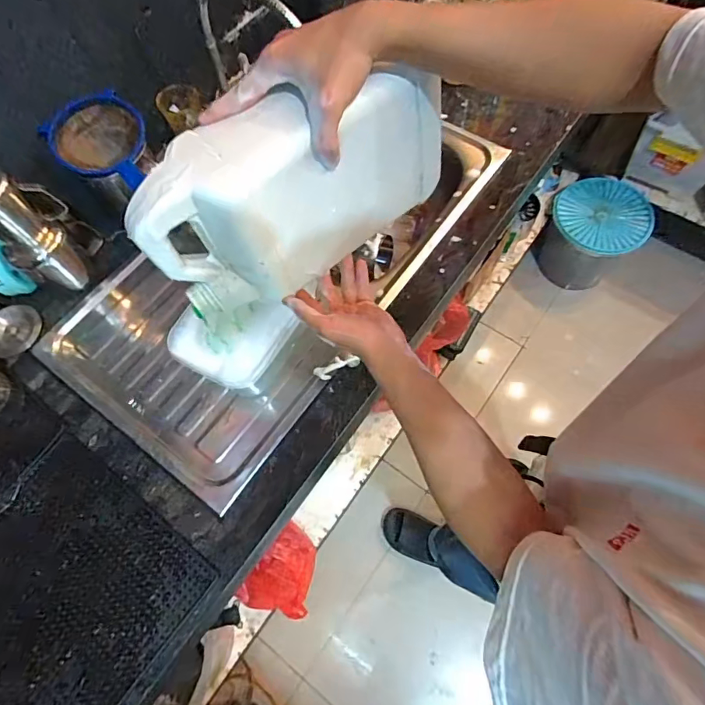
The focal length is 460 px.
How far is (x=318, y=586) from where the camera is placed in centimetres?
133.6

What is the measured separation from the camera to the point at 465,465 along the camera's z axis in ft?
1.352

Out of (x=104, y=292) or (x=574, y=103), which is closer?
(x=574, y=103)

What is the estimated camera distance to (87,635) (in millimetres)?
546

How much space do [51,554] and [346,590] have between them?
0.944 metres

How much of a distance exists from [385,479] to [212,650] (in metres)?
0.643

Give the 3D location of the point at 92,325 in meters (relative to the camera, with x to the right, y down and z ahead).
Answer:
(-0.455, -0.047, 0.808)

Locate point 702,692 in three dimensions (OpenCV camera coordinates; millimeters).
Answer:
(141, 137, 185)

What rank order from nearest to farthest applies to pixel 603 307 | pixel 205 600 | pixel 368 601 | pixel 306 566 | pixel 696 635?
pixel 696 635 < pixel 205 600 < pixel 306 566 < pixel 368 601 < pixel 603 307

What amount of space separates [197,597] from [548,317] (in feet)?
5.098

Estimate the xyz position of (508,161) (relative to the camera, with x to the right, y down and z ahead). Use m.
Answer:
(0.276, -0.338, 0.815)

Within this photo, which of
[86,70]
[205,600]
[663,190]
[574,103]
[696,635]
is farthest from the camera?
[663,190]

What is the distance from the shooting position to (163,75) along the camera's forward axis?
78.4 centimetres

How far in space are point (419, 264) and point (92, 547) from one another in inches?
23.72

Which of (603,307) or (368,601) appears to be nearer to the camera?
(368,601)

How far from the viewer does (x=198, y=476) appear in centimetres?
61.1

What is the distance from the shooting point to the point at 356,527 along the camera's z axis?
1385mm

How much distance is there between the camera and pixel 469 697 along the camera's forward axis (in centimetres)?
117.0

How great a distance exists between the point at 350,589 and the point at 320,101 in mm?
1313

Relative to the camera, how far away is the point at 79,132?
2.318ft

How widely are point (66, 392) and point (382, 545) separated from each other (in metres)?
1.009

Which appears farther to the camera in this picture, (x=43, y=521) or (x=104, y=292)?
(x=104, y=292)

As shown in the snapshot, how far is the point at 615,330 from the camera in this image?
5.792 feet
